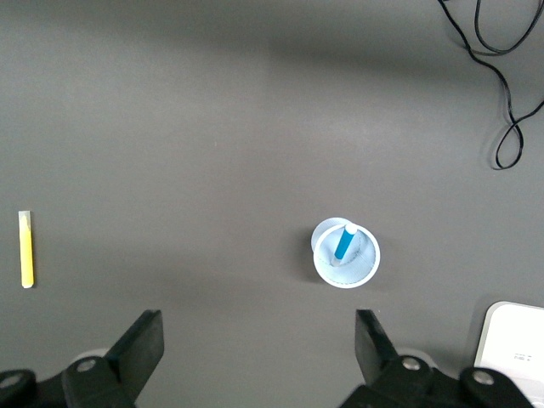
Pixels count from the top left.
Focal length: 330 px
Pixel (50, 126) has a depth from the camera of 21.0 in.
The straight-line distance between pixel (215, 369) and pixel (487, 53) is 26.9 in.
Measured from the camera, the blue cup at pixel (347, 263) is 21.1 in away.
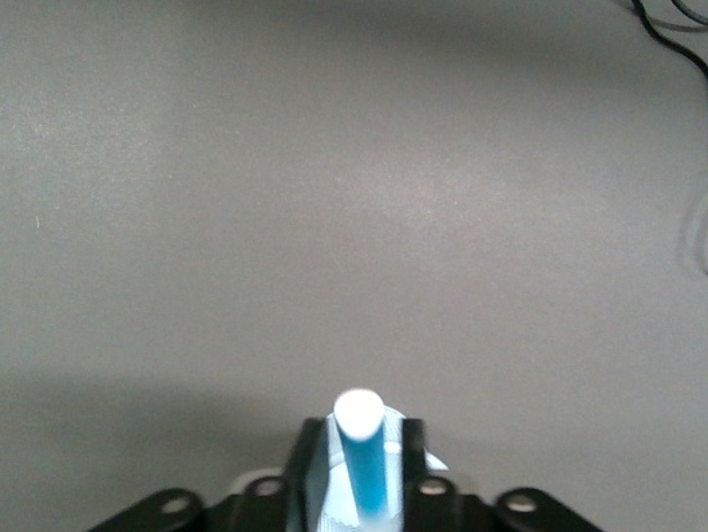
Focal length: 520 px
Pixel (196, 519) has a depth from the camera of 4.6 in.
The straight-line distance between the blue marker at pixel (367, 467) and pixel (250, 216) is 8.6 in.
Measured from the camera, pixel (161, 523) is 4.3 in away.
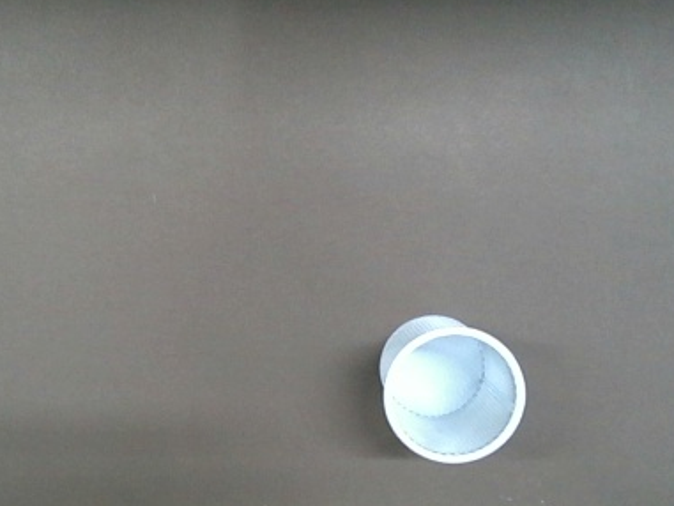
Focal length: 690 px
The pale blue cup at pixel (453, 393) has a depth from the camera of 21.0 in.
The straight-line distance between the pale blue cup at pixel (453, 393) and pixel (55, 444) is 12.8 in.
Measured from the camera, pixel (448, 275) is 21.2 in away.
